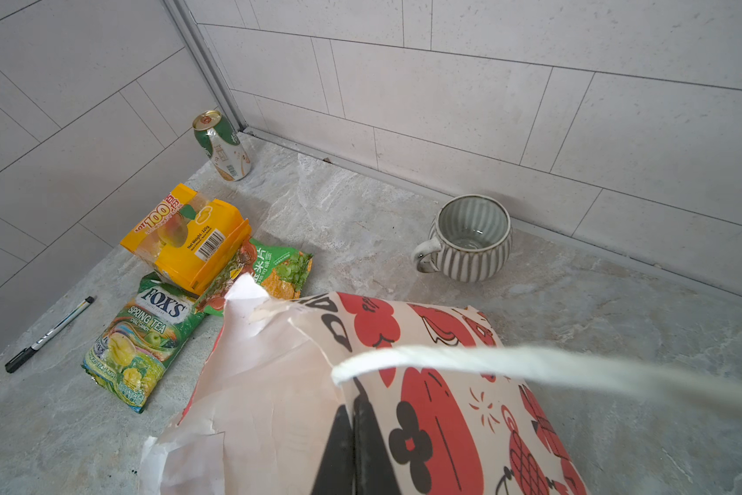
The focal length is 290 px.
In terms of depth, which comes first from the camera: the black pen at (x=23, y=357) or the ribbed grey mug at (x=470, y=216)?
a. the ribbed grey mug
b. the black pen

a.

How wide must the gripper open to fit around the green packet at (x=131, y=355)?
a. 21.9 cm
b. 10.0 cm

b.

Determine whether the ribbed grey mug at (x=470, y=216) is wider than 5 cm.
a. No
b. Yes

b.

